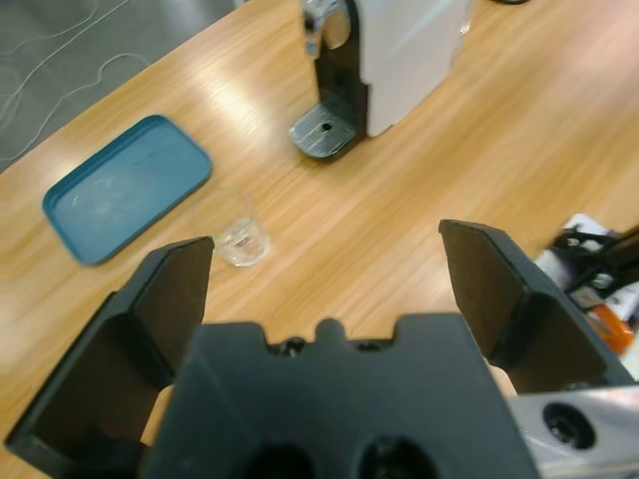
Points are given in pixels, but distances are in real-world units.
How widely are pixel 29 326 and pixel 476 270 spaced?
543 mm

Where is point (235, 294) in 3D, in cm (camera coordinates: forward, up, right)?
(38.5, -4.7, -11.8)

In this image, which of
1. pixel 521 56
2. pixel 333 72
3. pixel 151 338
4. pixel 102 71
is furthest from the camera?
pixel 102 71

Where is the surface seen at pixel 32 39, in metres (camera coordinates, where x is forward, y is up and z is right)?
(1.873, 1.485, -1.986)

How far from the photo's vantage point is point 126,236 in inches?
16.62

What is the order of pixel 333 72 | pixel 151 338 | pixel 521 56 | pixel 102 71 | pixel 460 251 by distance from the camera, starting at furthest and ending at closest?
1. pixel 102 71
2. pixel 521 56
3. pixel 333 72
4. pixel 460 251
5. pixel 151 338

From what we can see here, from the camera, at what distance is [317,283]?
0.382 m

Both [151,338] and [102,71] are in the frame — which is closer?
[151,338]

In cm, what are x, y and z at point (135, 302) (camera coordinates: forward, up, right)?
(7.5, -1.1, -4.8)

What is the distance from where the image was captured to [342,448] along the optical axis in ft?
0.131

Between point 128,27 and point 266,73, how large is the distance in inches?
80.86

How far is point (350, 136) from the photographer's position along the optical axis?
42.6 cm

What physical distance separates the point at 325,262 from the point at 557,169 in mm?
349

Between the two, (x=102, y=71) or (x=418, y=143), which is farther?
(x=102, y=71)

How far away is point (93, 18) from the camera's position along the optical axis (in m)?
1.877

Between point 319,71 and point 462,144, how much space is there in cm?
23.0

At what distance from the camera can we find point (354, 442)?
4.1 centimetres

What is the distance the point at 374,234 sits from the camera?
39.9 cm

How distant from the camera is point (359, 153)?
1.459ft

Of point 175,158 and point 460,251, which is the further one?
point 175,158

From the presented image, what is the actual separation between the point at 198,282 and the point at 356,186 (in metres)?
0.350

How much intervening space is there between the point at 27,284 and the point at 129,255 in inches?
6.01

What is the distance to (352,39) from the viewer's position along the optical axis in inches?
12.13
